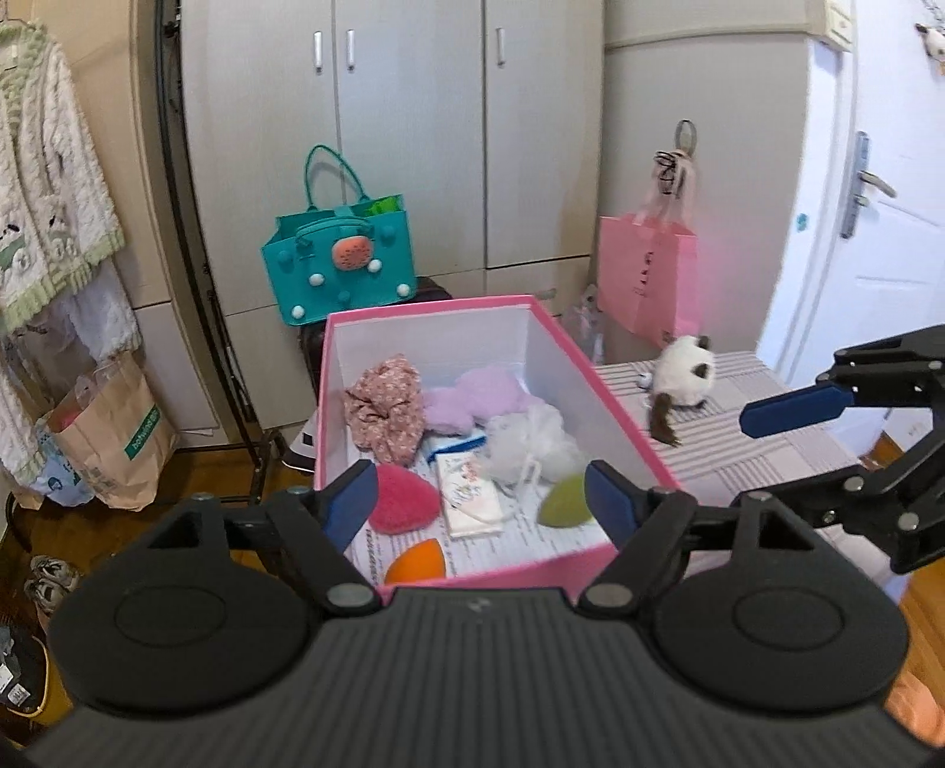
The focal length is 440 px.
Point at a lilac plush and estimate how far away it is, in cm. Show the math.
Pixel: (479, 399)
Edge pixels: (426, 419), (519, 382)
Size in pixels = √((519 − 426)² + (419 − 382)²) = 100 px
Real size ≈ 9.5 cm
Distance from the camera = focal length × real size ÷ size in pixels = 440 × 9.5 ÷ 100 = 41.8 cm
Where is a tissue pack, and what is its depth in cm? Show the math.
Pixel: (470, 494)
Edge pixels: (441, 499), (496, 488)
Size in pixels = √((496 − 441)² + (499 − 488)²) = 56 px
Real size ≈ 4.4 cm
Distance from the camera = focal length × real size ÷ size in pixels = 440 × 4.4 ÷ 56 = 34.6 cm
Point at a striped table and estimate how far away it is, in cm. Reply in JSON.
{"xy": [745, 449], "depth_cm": 40.4}
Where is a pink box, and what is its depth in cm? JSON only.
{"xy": [615, 408], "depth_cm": 30.3}
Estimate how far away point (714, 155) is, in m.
0.734
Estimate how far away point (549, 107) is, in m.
0.993
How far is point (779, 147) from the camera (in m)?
0.569
